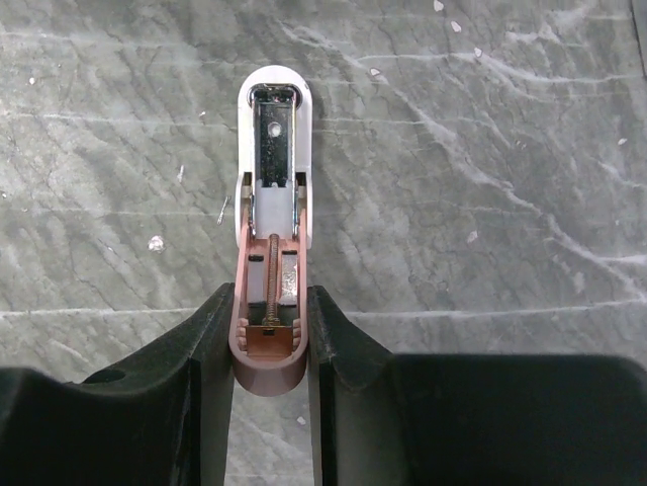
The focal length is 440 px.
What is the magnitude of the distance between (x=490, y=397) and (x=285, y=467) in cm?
18.6

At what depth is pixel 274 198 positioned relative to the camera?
15.7cm

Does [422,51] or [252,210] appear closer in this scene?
[252,210]

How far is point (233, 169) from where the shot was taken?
172 millimetres

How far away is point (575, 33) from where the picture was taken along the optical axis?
0.606 ft

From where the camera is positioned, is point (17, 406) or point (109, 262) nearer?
point (17, 406)

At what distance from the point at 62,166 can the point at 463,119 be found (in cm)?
16.0

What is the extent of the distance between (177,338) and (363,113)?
119 millimetres

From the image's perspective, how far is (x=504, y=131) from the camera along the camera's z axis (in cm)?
18.6

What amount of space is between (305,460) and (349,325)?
119 millimetres

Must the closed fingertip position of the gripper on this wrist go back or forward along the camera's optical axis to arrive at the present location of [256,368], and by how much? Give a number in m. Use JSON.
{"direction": "back", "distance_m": 0.035}

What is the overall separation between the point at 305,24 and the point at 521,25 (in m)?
0.087

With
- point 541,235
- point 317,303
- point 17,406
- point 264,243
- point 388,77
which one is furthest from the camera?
point 541,235

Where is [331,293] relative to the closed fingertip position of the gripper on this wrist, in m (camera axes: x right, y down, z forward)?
(0.020, 0.003, 0.037)

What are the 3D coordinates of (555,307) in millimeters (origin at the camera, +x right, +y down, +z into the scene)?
(103, 28, 202)

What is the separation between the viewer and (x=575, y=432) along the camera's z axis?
0.103 feet

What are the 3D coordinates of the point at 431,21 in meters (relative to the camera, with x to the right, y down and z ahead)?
(0.042, -0.087, 0.175)

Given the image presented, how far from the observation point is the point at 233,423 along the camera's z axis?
187 mm

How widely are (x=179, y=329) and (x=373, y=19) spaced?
13.9 centimetres

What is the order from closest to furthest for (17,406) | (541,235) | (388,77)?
(17,406), (388,77), (541,235)

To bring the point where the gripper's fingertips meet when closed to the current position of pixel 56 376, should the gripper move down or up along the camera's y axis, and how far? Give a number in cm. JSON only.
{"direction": "down", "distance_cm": 3.7}

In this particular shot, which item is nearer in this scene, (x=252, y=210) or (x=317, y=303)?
(x=317, y=303)

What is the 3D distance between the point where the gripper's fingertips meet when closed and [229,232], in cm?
4.0

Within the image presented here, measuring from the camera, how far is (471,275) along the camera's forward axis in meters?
0.194

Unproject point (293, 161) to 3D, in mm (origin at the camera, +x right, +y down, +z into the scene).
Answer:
(-11, -30, 160)

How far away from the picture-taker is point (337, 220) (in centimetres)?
18.1

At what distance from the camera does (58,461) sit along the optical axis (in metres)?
0.037
